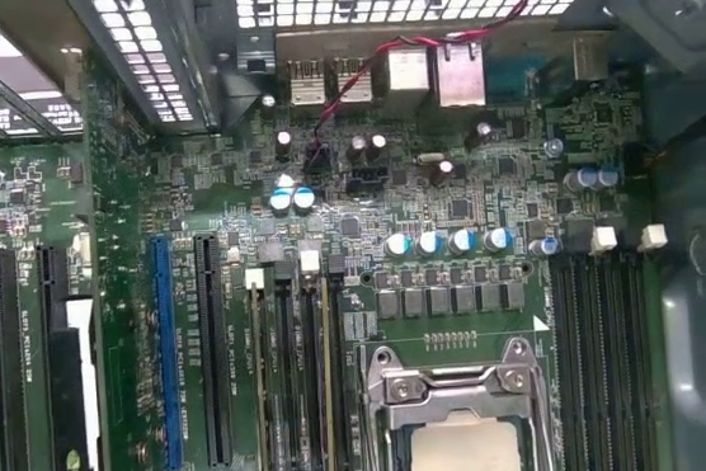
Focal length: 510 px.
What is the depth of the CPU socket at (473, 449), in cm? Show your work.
Actual span ~ 7.4 cm
Edge pixels: (369, 456), (551, 445)
Apparent span = sqrt((551 - 369)**2 + (456 - 445)**2) = 182 px
Distance = focal length * actual span / apparent span = 510 * 7.4 / 182 = 20.7 cm
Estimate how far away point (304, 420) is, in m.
0.201
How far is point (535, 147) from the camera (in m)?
0.209
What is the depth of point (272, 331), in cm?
20.1
